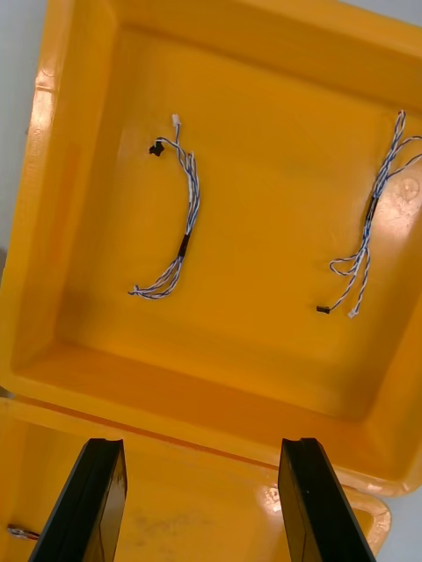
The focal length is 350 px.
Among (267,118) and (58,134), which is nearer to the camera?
(58,134)

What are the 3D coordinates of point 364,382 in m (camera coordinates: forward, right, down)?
(0.316, 0.147, 0.093)

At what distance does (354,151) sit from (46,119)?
226 mm

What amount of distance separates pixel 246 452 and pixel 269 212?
190mm

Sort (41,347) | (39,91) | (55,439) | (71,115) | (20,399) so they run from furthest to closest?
(55,439) → (41,347) → (20,399) → (71,115) → (39,91)

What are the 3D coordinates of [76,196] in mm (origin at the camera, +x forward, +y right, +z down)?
(280, -102, -68)

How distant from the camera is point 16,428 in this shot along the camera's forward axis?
31.1cm

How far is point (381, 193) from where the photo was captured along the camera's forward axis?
0.277 meters

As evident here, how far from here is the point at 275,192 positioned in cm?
28.2

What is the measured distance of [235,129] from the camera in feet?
0.896

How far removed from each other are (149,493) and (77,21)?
400 mm

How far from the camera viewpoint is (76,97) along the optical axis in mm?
234

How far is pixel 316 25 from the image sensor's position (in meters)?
0.203

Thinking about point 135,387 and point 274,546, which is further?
point 274,546

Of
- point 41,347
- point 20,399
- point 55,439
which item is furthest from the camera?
point 55,439

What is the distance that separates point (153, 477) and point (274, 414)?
0.144 meters

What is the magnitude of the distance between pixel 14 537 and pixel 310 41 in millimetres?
522

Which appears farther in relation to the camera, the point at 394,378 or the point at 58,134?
the point at 394,378

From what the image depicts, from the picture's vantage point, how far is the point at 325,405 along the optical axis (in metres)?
0.323

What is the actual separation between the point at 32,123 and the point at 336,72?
0.211m

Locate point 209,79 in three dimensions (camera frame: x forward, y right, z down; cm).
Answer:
(26.6, 0.5, -15.6)

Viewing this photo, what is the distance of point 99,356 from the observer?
0.312 m

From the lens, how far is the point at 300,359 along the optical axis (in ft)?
1.027
